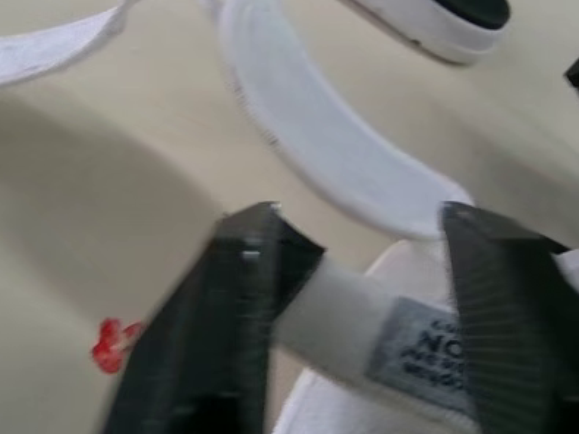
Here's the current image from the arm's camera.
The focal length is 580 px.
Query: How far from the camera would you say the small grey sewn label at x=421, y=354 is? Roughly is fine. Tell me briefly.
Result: 96 millimeters from the camera.
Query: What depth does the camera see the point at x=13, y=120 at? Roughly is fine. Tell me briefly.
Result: Close to 143 millimeters.
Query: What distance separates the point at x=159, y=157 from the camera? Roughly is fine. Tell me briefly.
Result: I'd estimate 159 millimeters.
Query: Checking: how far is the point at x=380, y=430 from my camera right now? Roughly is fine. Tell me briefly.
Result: That's 105 millimeters.
